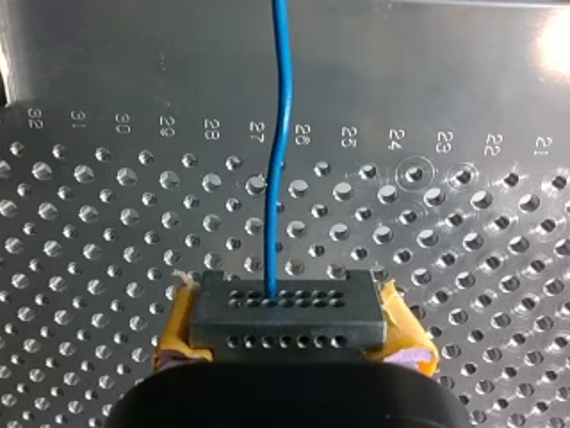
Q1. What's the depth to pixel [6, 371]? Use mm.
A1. 301

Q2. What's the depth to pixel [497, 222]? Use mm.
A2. 242

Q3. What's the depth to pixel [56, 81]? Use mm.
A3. 234

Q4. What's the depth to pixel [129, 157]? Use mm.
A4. 244

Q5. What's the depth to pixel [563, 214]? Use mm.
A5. 238

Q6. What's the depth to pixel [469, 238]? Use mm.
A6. 246

